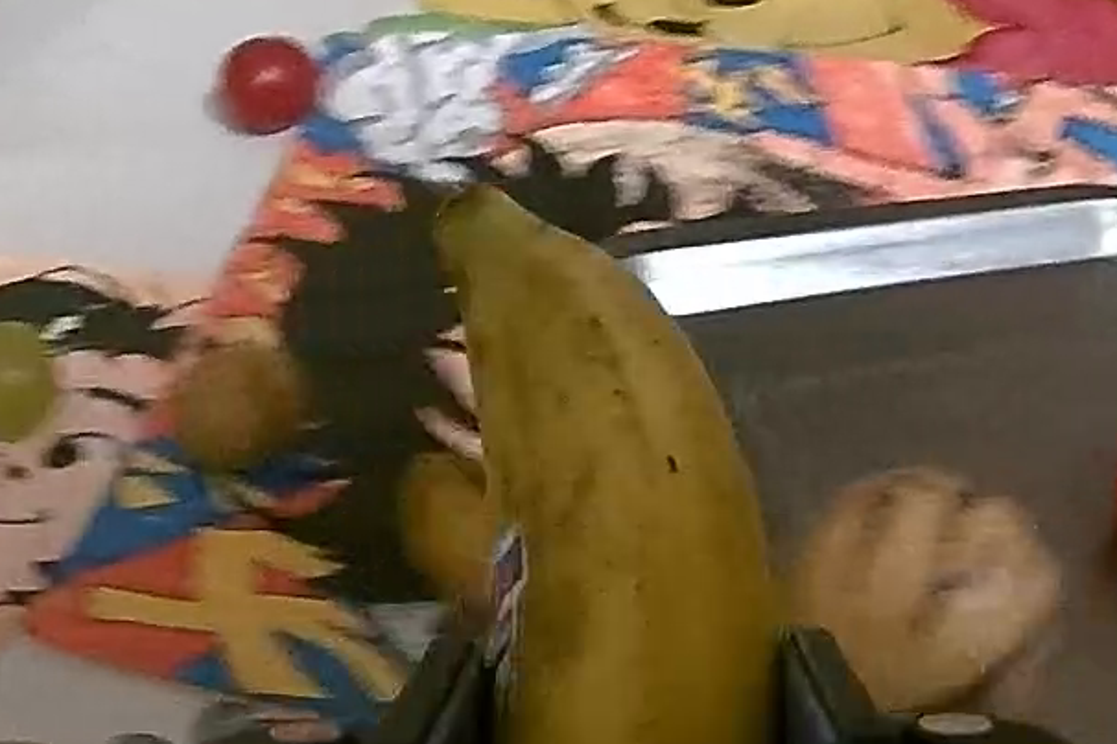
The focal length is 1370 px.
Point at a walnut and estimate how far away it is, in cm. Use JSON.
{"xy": [924, 582], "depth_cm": 21.9}
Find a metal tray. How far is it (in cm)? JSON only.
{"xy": [1003, 258], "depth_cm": 38.2}
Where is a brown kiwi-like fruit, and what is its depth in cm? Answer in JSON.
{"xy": [233, 396], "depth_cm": 28.2}
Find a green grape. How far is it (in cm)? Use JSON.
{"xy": [6, 376], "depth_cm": 28.8}
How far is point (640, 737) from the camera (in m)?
0.123
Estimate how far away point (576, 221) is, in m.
0.390
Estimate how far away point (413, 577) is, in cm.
27.1
